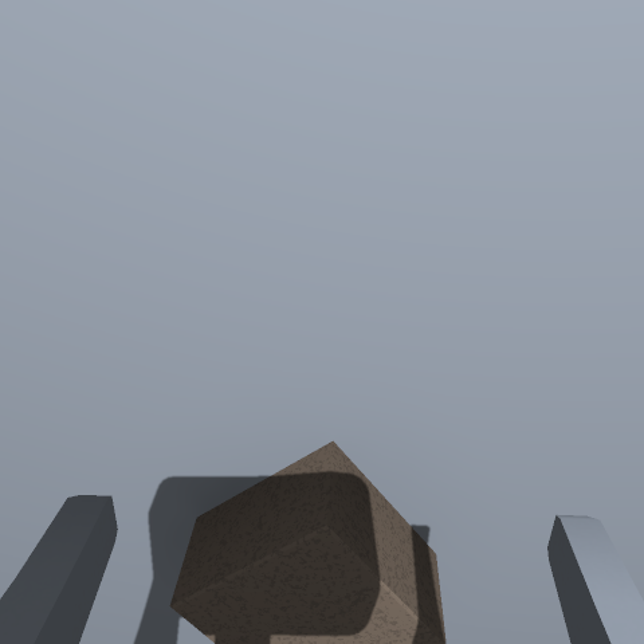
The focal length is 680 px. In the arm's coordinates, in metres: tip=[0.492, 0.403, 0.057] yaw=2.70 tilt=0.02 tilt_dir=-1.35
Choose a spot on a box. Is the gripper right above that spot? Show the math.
Box: at (310, 564)
Where the gripper would land: (348, 274)
Error right in the picture ≈ -0.007 m
Error up in the picture ≈ -0.075 m
Picture right, in the arm's axes = (cos(yaw), sin(yaw)) = (cos(2.70), sin(2.70)) = (-0.904, 0.427)
Picture up, in the arm's axes = (-sin(yaw), cos(yaw)) = (-0.427, -0.904)
Move = error right * picture right + error up * picture up = -0.007 * (-0.904, 0.427) + (-0.075) * (-0.427, -0.904) = (0.038, 0.065) m
Goal = tip + move = (0.492, 0.403) + (0.038, 0.065) = (0.530, 0.468) m
Distance to move = sqrt(0.038^2 + 0.065^2) = 0.075 m
Lined up (within 0.02 m)? 0.075 >= 0.02, so no
